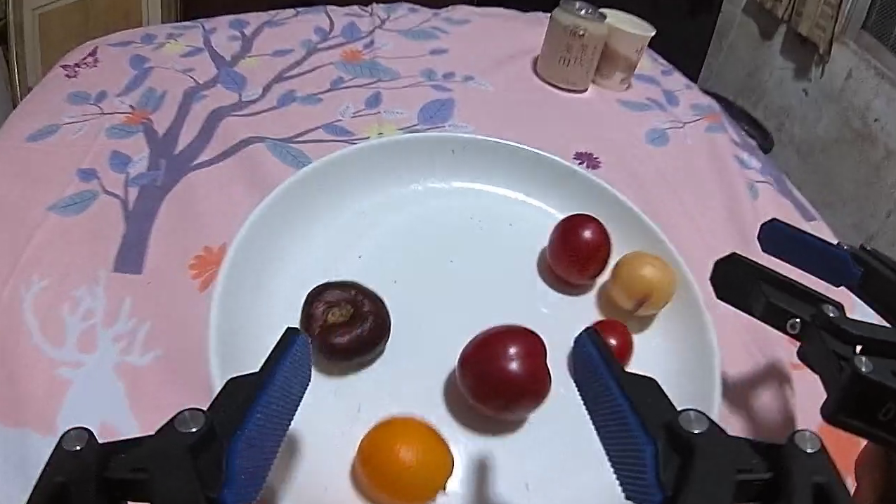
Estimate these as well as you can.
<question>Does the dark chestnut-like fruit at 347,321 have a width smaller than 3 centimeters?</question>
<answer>no</answer>
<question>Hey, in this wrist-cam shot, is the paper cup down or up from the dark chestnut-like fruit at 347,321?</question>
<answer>up</answer>
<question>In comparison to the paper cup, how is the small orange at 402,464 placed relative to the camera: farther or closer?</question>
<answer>closer</answer>
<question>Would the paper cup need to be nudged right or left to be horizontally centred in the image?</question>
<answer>left</answer>
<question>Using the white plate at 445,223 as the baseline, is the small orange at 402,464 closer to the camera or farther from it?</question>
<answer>closer</answer>
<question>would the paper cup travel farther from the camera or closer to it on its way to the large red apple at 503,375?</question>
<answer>closer</answer>
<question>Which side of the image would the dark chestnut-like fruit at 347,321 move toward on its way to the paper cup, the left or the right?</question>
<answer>right</answer>
